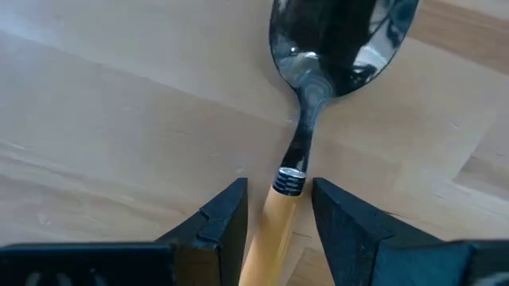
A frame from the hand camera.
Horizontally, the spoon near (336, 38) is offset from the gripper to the right.
